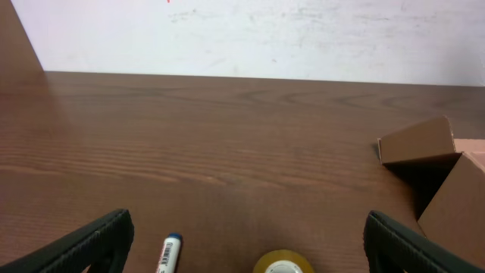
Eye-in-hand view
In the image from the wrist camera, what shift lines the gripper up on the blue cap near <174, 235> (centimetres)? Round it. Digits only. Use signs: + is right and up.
-7, -12
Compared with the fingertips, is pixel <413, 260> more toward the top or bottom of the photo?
bottom
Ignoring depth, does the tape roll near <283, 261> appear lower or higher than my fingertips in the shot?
lower
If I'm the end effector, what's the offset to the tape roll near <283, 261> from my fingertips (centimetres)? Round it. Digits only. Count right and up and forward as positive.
4, -12, 7
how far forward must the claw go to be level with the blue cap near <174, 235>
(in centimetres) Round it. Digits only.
10
